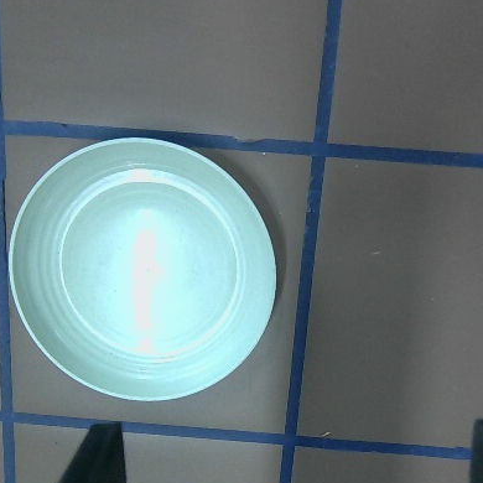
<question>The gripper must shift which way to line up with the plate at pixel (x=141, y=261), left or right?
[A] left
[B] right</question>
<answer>A</answer>
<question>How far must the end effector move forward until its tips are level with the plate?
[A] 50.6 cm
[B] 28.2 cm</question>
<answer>B</answer>
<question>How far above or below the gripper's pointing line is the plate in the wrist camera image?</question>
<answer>up by 0.3 cm</answer>
